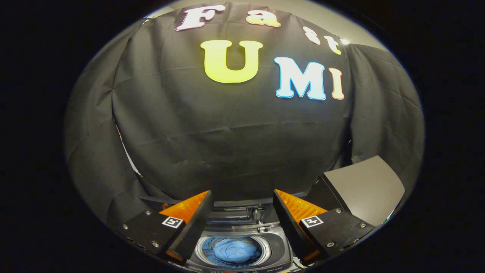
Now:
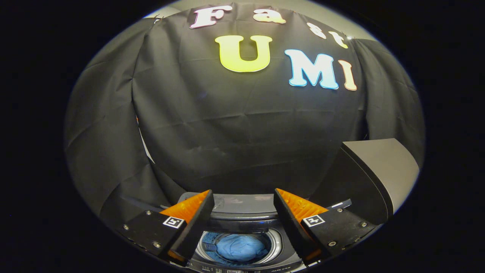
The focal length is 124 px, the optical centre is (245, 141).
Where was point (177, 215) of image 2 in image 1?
on the gripper
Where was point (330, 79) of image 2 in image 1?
[319, 90]
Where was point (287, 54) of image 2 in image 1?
[276, 62]
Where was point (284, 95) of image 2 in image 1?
[270, 107]
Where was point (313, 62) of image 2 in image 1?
[302, 71]
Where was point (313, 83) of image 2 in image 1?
[301, 94]
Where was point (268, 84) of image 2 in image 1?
[254, 93]
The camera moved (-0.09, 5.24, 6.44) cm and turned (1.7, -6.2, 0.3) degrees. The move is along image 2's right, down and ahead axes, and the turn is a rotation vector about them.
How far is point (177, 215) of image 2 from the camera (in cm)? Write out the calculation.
In image 1: it moves with the camera, so can't triangulate
Estimated depth: about 7.9 cm
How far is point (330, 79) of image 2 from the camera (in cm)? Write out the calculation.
In image 1: (319, 90)
Lens distortion: too large to triangulate
Estimated depth: about 54.3 cm
